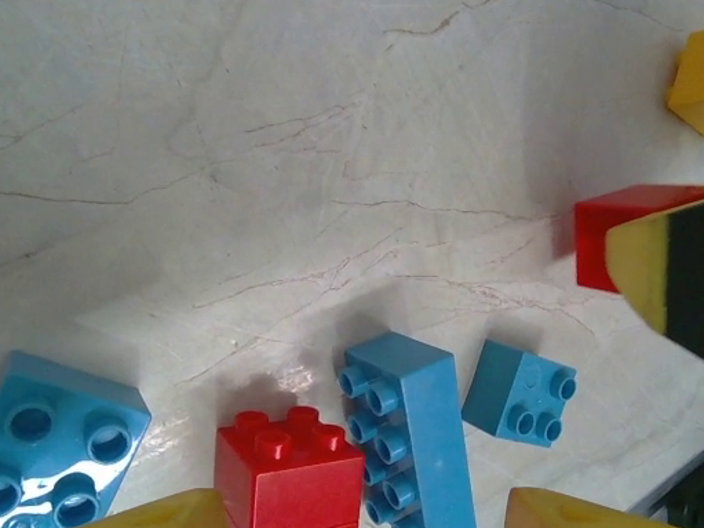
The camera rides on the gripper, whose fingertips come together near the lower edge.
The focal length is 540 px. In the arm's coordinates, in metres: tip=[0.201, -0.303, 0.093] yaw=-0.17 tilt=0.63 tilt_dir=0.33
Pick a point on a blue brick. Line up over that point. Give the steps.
Blue brick: at (522, 390)
Where the gripper would land: (222, 401)
Error right in the picture ~ 0.101 m
Error up in the picture ~ -0.010 m (measured parallel to the ground, though from here the point appears above the landing spot)
Picture right, in the arm's axes = (cos(yaw), sin(yaw)) = (cos(-0.17), sin(-0.17)) = (0.986, -0.169)
Picture up, in the arm's axes = (-sin(yaw), cos(yaw)) = (0.169, 0.986)
Move = error right * picture right + error up * picture up = 0.101 * (0.986, -0.169) + (-0.010) * (0.169, 0.986) = (0.098, -0.027) m
Target = tip + move = (0.201, -0.303) + (0.098, -0.027) = (0.299, -0.330) m
Distance to move = sqrt(0.098**2 + (-0.027)**2) = 0.102 m
Lined up before the move (within 0.02 m)? 0.102 >= 0.02, so no
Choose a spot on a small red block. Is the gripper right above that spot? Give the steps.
Small red block: at (290, 473)
Where the gripper would land: (222, 401)
Error right in the picture ~ 0.007 m
Error up in the picture ~ -0.011 m
Picture right, in the arm's axes = (cos(yaw), sin(yaw)) = (cos(-0.17), sin(-0.17)) = (0.986, -0.169)
Picture up, in the arm's axes = (-sin(yaw), cos(yaw)) = (0.169, 0.986)
Move = error right * picture right + error up * picture up = 0.007 * (0.986, -0.169) + (-0.011) * (0.169, 0.986) = (0.005, -0.012) m
Target = tip + move = (0.201, -0.303) + (0.005, -0.012) = (0.206, -0.315) m
Distance to move = sqrt(0.005**2 + (-0.012)**2) = 0.013 m
Lined up (within 0.02 m)? 0.013 < 0.02, so yes
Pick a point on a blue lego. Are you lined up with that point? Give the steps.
Blue lego: at (405, 425)
Where the gripper would land: (222, 401)
Error right in the picture ~ 0.042 m
Error up in the picture ~ -0.007 m
Picture right, in the arm's axes = (cos(yaw), sin(yaw)) = (cos(-0.17), sin(-0.17)) = (0.986, -0.169)
Picture up, in the arm's axes = (-sin(yaw), cos(yaw)) = (0.169, 0.986)
Move = error right * picture right + error up * picture up = 0.042 * (0.986, -0.169) + (-0.007) * (0.169, 0.986) = (0.040, -0.014) m
Target = tip + move = (0.201, -0.303) + (0.040, -0.014) = (0.241, -0.317) m
Distance to move = sqrt(0.040**2 + (-0.014)**2) = 0.042 m
Lined up (within 0.02 m)? 0.042 >= 0.02, so no
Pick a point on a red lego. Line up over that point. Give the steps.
Red lego: at (598, 214)
Where the gripper would land: (222, 401)
Error right in the picture ~ 0.126 m
Error up in the picture ~ 0.051 m
Picture right, in the arm's axes = (cos(yaw), sin(yaw)) = (cos(-0.17), sin(-0.17)) = (0.986, -0.169)
Picture up, in the arm's axes = (-sin(yaw), cos(yaw)) = (0.169, 0.986)
Move = error right * picture right + error up * picture up = 0.126 * (0.986, -0.169) + 0.051 * (0.169, 0.986) = (0.133, 0.029) m
Target = tip + move = (0.201, -0.303) + (0.133, 0.029) = (0.334, -0.274) m
Distance to move = sqrt(0.133**2 + 0.029**2) = 0.136 m
Lined up before the move (within 0.02 m)? 0.136 >= 0.02, so no
